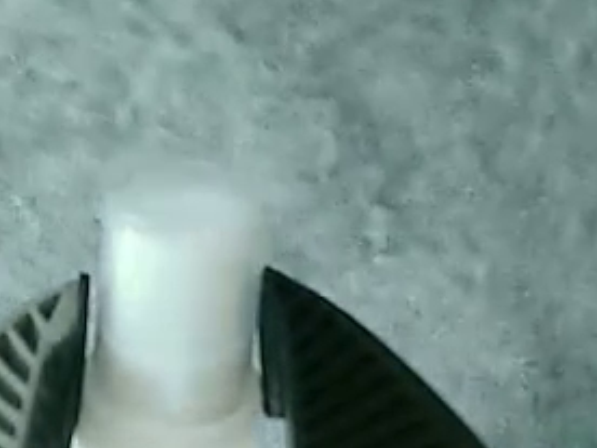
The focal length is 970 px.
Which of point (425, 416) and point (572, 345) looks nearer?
point (425, 416)

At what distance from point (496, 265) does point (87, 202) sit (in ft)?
0.308

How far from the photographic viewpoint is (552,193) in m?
0.218

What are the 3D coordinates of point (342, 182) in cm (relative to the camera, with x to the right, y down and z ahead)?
(1.0, -0.9, 21.9)

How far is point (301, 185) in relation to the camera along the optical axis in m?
0.220

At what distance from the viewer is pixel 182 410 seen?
12.4cm

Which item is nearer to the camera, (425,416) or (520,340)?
(425,416)

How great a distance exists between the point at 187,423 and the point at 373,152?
106mm

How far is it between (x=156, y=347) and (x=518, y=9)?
12.3cm

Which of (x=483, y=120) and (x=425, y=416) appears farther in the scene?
(x=483, y=120)

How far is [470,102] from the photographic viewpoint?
0.702 ft

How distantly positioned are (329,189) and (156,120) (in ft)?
0.138

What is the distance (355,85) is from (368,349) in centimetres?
10.5

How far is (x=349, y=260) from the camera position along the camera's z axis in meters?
0.224

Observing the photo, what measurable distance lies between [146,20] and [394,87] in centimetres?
5.6

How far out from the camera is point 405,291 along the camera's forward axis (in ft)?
0.738

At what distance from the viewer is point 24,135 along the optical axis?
21.9 centimetres

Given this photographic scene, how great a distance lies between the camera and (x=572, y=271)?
22.2 cm

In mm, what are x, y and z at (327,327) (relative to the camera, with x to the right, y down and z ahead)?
(4, 13, 125)

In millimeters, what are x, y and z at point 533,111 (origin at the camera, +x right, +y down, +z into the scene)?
(50, -24, 214)

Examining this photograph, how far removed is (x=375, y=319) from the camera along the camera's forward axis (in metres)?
0.227
